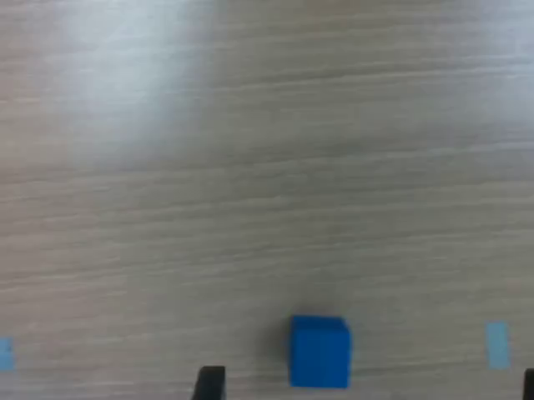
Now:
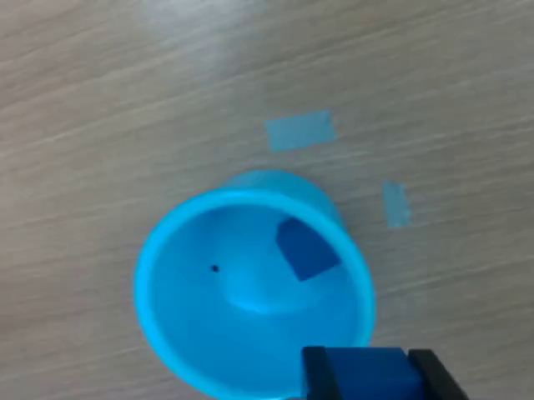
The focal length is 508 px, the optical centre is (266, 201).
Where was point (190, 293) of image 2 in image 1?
out of view
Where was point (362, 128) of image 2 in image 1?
[44, 362]
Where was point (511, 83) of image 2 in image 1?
[190, 341]
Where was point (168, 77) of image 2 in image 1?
out of view
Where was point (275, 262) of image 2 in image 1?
out of view
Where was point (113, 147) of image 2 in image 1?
out of view
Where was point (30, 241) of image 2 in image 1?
out of view
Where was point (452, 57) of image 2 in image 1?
[137, 309]
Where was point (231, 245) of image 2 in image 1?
out of view
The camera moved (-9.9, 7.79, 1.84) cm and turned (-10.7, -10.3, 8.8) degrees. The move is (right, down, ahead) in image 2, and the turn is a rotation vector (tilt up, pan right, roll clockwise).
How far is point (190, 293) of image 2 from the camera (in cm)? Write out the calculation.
Match in image 1: out of view, so can't triangulate
Depth ≈ 25.4 cm
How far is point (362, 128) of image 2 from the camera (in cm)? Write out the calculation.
Match in image 1: (44, 362)
Lens distortion: small
With the camera's turn undone = (44, 362) rotated by (10.7, 10.3, -8.8) degrees = (170, 279)
Parallax in x = 170 − 362 = -192 px
Pixels from centre = 170 − 266 = -96 px
Depth = (focal length × move right − pixels from centre × move ahead) ÷ parallax = (508 × (-9.9) − (-96) × 1.84) ÷ (-192) = (-5029.2 − (-176.64)) ÷ (-192) = -4852.56 ÷ (-192) = 25.3 cm
